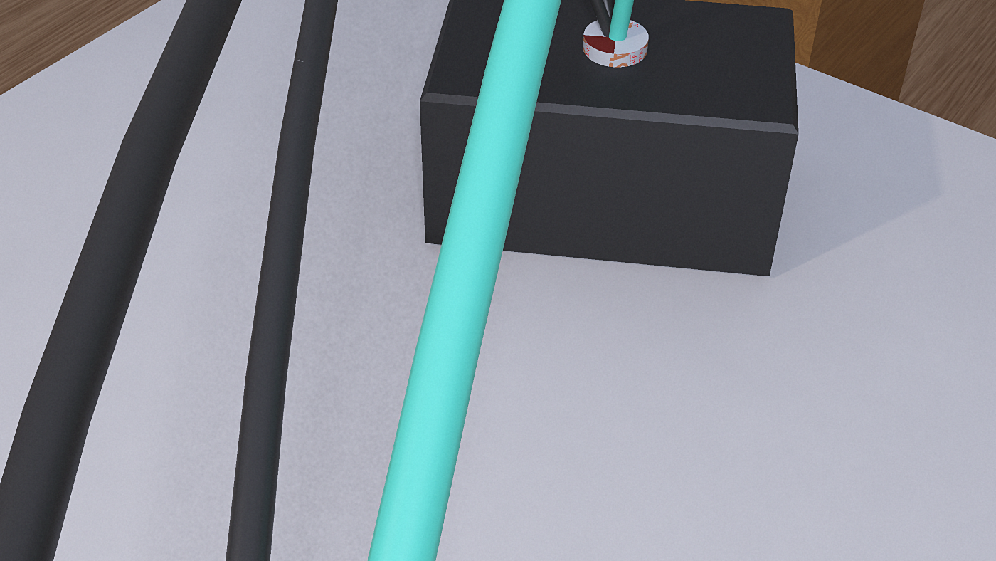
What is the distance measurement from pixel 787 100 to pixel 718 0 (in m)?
0.546

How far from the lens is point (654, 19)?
0.444 m

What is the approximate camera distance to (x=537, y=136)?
0.417 metres

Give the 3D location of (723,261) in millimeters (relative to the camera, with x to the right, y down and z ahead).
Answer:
(74, -6, 442)

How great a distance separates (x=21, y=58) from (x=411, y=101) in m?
1.327

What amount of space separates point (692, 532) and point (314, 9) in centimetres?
24.9

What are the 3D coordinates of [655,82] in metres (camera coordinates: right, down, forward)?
(0.049, -0.062, 0.418)

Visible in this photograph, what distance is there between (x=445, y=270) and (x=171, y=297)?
330mm

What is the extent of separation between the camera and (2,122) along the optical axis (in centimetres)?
50.4

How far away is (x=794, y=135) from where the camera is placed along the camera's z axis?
1.324ft

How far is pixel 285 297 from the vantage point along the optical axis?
0.130 metres

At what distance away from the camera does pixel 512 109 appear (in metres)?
0.131

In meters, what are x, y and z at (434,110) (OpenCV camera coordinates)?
(-0.020, -0.053, 0.415)

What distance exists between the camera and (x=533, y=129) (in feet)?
1.362

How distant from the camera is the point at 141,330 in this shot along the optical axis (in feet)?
1.399

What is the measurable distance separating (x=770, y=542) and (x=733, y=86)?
141 millimetres

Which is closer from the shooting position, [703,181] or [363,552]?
[363,552]

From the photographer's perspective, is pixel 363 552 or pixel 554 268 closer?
pixel 363 552

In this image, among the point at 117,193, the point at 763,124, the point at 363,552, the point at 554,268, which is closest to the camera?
the point at 117,193

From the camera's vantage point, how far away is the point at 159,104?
0.492 feet

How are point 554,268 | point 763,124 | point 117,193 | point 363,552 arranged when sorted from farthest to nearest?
point 554,268
point 763,124
point 363,552
point 117,193

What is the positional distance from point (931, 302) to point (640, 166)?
0.354ft
